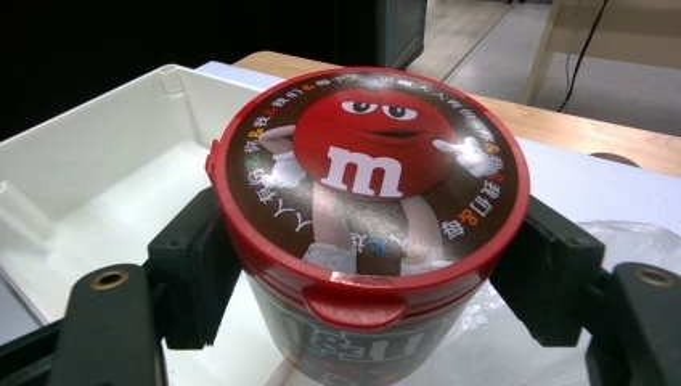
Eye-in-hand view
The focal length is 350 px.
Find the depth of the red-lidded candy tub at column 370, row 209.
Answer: 6.6 cm
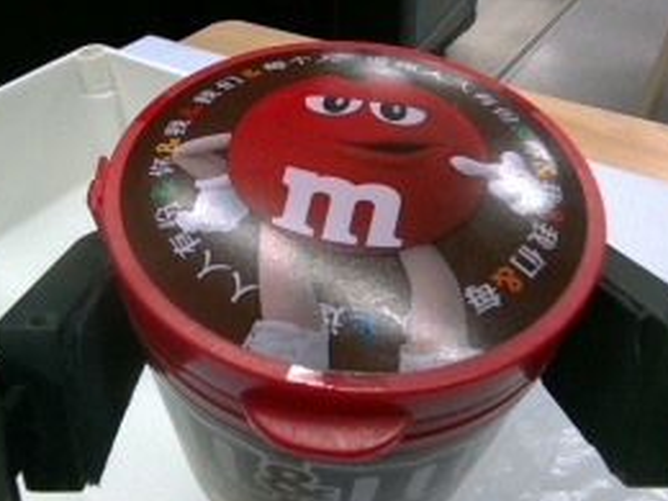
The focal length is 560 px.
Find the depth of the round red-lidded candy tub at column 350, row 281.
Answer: 6.6 cm
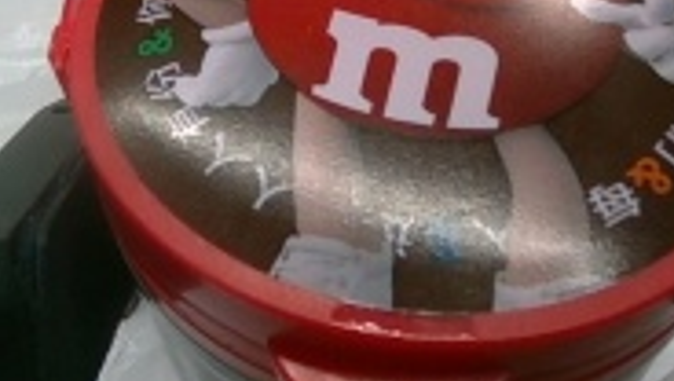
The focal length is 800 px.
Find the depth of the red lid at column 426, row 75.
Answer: 6.9 cm
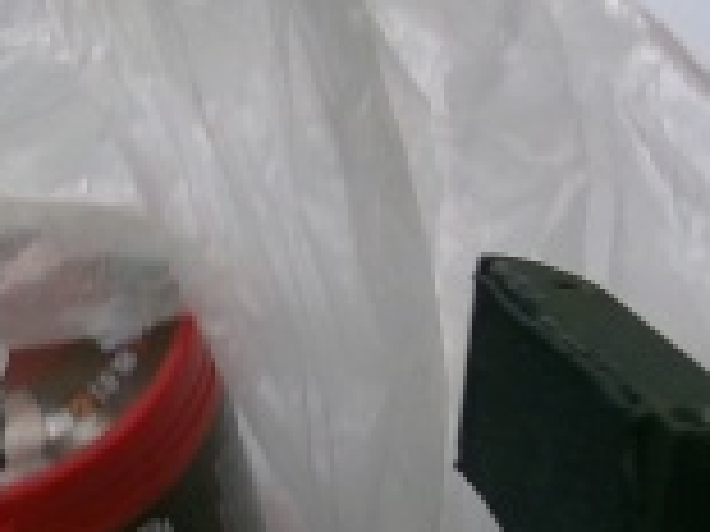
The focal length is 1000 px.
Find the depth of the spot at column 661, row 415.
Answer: 7.6 cm
